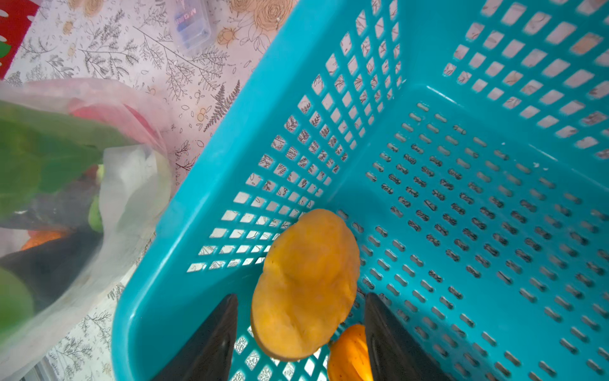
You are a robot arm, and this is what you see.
(1) Looking through the wrist camera, do I go up or down to face the teal basket seen at (417, 116) head-on?
Solution: To line up on the teal basket seen at (417, 116), the camera view shows the gripper should go up.
(2) sideways move needed to align with the teal basket seen at (417, 116)? [centimetres]
Solution: The side-to-side move that centers the gripper on the teal basket seen at (417, 116) is 9cm right.
(3) How far is the teal basket seen at (417, 116) beyond where the jaws currently end, along the gripper axis? [centimetres]
Solution: Moving straight along its axis, the tool tip reaches the level of the teal basket seen at (417, 116) after 11cm.
